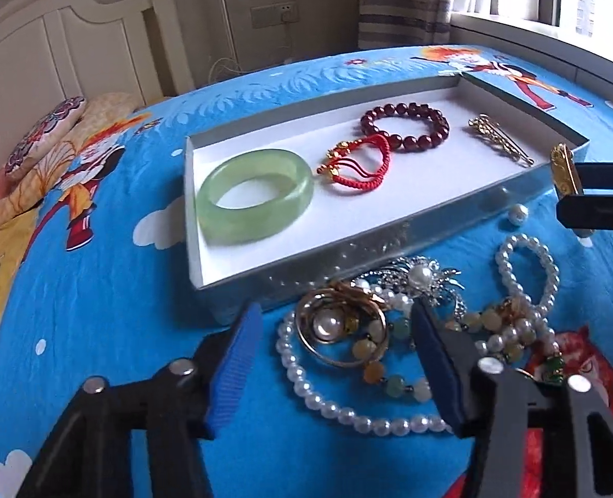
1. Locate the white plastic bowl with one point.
No white plastic bowl visible
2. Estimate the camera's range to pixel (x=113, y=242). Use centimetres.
22 cm
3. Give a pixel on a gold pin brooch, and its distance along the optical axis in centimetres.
(x=498, y=139), 22 cm
